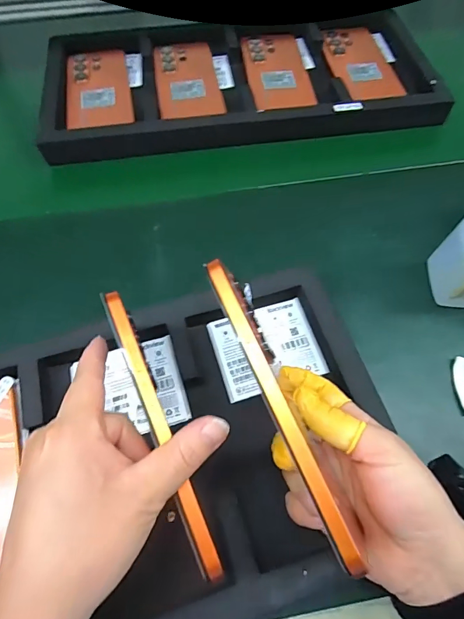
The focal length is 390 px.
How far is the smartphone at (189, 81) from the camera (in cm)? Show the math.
Edges: (184, 44), (193, 118)
Actual size across the line of sight ≈ 9.5 cm
Size in the image = √((193 - 184)² + (118 - 44)²) = 75 px
Depth = focal length × actual size / size in the image = 390 × 9.5 / 75 = 49.4 cm
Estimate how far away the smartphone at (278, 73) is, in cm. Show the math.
Edges: (270, 35), (286, 109)
Actual size across the line of sight ≈ 9.7 cm
Size in the image = √((286 - 270)² + (109 - 35)²) = 76 px
Depth = focal length × actual size / size in the image = 390 × 9.7 / 76 = 49.8 cm
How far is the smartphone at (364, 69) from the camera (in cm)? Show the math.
Edges: (322, 32), (405, 95)
Actual size across the line of sight ≈ 13.9 cm
Size in the image = √((405 - 322)² + (95 - 32)²) = 104 px
Depth = focal length × actual size / size in the image = 390 × 13.9 / 104 = 52.1 cm
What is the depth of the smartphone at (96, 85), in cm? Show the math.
Edges: (100, 51), (100, 127)
Actual size across the line of sight ≈ 9.5 cm
Size in the image = 127 - 51 = 76 px
Depth = focal length × actual size / size in the image = 390 × 9.5 / 76 = 48.8 cm
